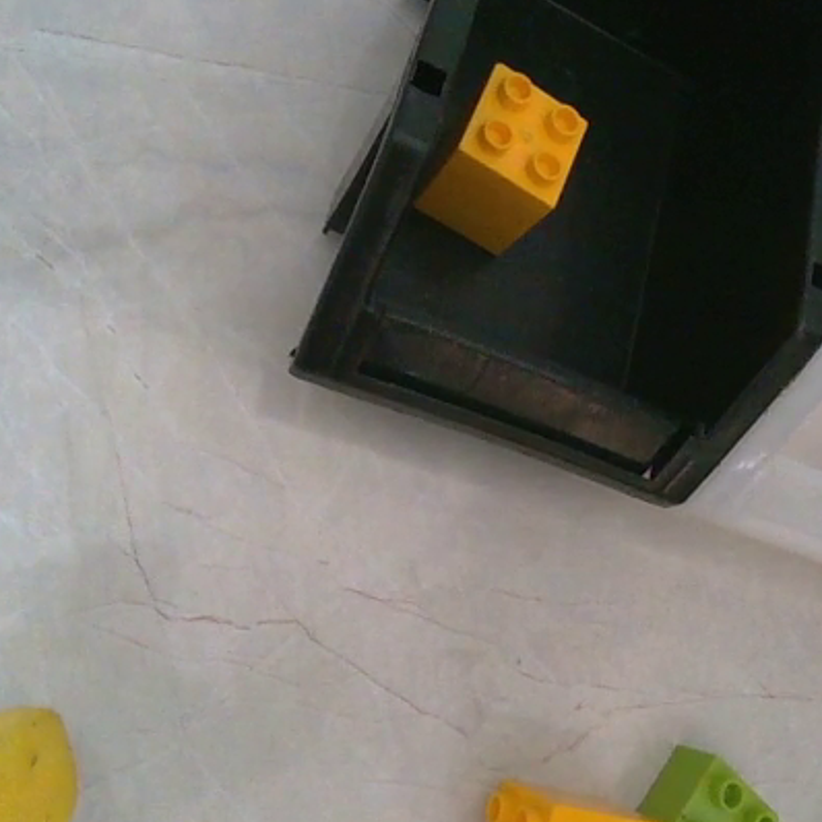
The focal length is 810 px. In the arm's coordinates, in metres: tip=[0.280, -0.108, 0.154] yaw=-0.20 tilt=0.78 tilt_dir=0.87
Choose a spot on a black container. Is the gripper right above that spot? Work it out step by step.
Black container: pixel (626, 341)
Going straight down, the gripper lands at: (252, 676)
Offset right in the picture: about 0.118 m
Offset up in the picture: about 0.106 m
Picture right, in the arm's axes = (cos(yaw), sin(yaw)) = (cos(-0.20), sin(-0.20)) = (0.980, -0.199)
Picture up, in the arm's axes = (-sin(yaw), cos(yaw)) = (0.199, 0.980)
Move = offset right * picture right + offset up * picture up = 0.118 * (0.980, -0.199) + 0.106 * (0.199, 0.980) = (0.137, 0.080) m
Goal = tip + move = (0.280, -0.108) + (0.137, 0.080) = (0.417, -0.028) m
Length of the move = sqrt(0.137^2 + 0.080^2) = 0.159 m
Lined up (within 0.02 m)? 0.159 >= 0.02, so no
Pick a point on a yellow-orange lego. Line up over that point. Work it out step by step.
Yellow-orange lego: pixel (502, 180)
Going straight down, the gripper lands at: (252, 676)
Offset right in the picture: about 0.054 m
Offset up in the picture: about 0.131 m
Picture right, in the arm's axes = (cos(yaw), sin(yaw)) = (cos(-0.20), sin(-0.20)) = (0.980, -0.199)
Picture up, in the arm's axes = (-sin(yaw), cos(yaw)) = (0.199, 0.980)
Move = offset right * picture right + offset up * picture up = 0.054 * (0.980, -0.199) + 0.131 * (0.199, 0.980) = (0.079, 0.118) m
Goal = tip + move = (0.280, -0.108) + (0.079, 0.118) = (0.359, 0.010) m
Length of the move = sqrt(0.079^2 + 0.118^2) = 0.142 m
Lined up before moving (within 0.02 m)? 0.142 >= 0.02, so no
